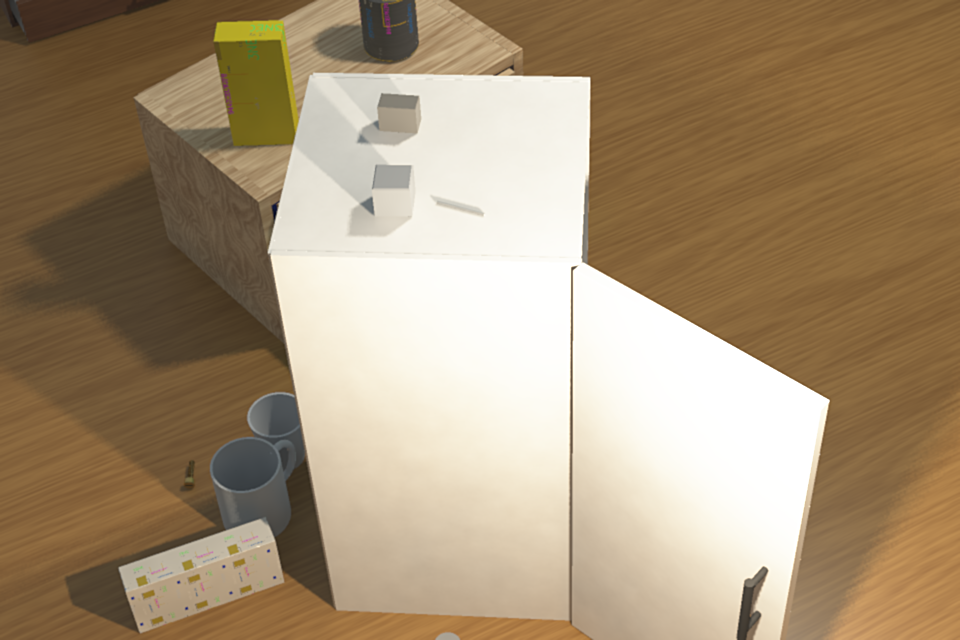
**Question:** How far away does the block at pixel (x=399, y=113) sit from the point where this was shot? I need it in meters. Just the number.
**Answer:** 1.70

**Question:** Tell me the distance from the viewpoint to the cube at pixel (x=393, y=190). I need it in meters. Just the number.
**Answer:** 1.60

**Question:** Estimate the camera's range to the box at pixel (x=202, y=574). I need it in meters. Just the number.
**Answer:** 2.01

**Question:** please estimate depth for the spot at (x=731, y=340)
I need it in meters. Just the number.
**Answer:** 2.34

